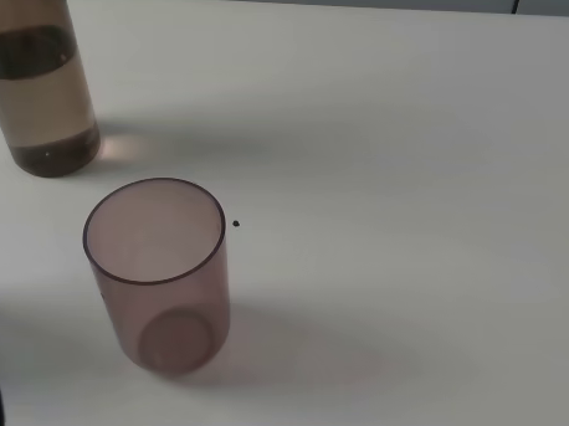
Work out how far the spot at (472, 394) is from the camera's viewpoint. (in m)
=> 0.406
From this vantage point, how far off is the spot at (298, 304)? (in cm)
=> 44.5
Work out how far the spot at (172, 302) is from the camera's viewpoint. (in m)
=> 0.353
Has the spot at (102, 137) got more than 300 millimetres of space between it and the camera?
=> Yes.
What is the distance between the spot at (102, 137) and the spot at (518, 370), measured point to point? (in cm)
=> 33.2
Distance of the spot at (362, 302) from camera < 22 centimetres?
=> No.
